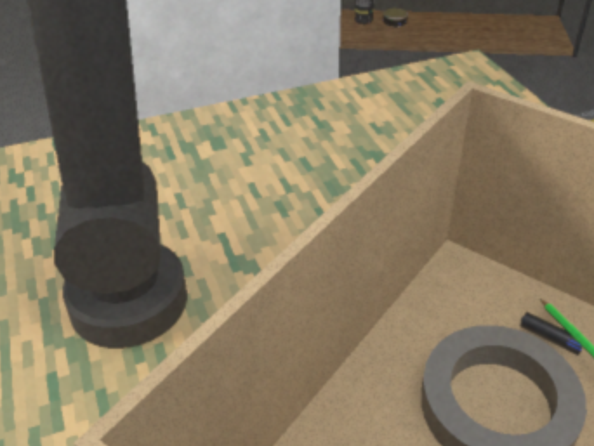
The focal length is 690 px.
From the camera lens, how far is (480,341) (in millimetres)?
538

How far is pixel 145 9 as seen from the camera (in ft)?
3.978

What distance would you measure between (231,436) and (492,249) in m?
0.311

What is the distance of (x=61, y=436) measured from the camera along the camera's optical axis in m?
0.514

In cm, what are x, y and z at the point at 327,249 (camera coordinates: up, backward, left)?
(-1.6, -44.2, -1.9)

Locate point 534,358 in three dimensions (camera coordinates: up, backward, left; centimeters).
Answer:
(-10.2, -52.5, -17.9)

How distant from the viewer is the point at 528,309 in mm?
592

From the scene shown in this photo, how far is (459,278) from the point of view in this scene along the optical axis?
2.035 feet

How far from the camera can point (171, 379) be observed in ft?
1.150

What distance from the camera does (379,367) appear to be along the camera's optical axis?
551 mm

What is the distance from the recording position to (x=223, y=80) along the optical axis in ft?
4.469
